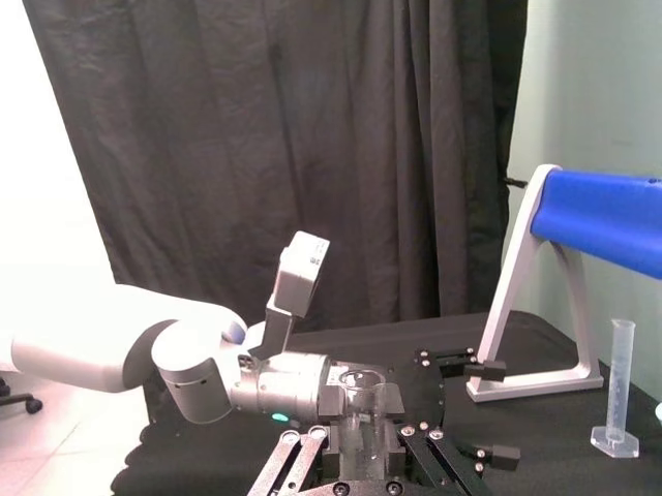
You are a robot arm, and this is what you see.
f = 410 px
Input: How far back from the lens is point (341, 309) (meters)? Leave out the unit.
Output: 1.250
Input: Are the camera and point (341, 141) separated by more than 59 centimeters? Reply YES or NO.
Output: YES
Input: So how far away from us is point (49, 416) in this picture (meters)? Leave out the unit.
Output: 1.778
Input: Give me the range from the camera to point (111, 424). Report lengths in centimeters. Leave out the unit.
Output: 168.4
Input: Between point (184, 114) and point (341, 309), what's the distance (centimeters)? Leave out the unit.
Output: 73.2
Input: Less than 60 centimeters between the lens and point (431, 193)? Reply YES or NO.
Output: NO
